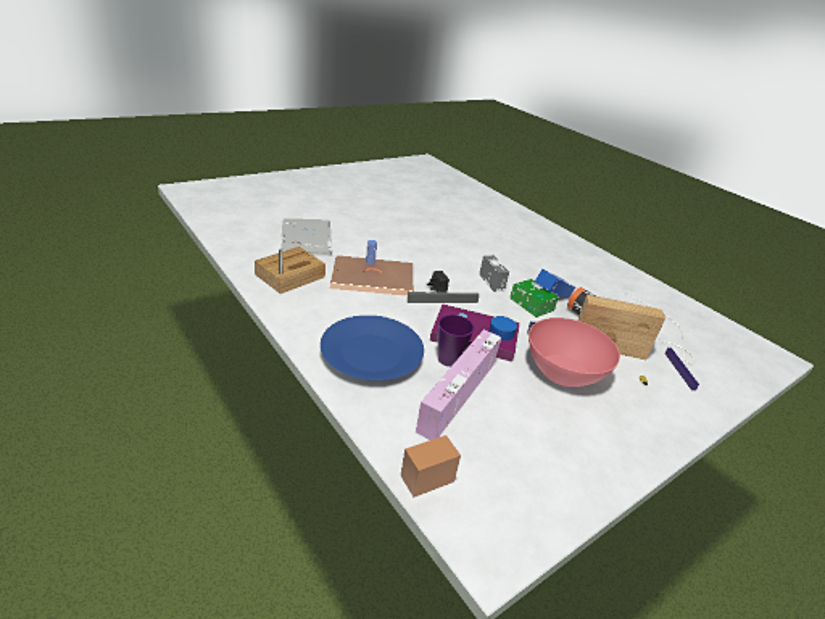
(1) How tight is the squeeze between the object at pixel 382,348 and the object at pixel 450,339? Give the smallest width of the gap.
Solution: 26 millimeters.
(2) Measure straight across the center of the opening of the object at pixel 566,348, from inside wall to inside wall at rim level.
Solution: 171 millimeters.
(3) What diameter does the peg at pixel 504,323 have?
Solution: 54 millimeters.
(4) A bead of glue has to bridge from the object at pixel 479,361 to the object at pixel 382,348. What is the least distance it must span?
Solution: 71 millimeters.
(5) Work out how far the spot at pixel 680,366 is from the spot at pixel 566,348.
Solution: 239 millimeters.
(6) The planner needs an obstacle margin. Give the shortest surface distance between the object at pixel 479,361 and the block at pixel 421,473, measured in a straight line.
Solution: 38 millimeters.
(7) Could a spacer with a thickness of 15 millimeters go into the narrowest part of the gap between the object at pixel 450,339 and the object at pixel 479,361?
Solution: No.
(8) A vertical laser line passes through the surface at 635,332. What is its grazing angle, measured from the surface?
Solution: 3°.
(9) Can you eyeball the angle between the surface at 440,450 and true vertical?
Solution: 90°.
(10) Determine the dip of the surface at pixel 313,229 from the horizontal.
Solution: 0°.
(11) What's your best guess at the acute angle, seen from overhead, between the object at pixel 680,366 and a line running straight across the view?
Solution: 86°.
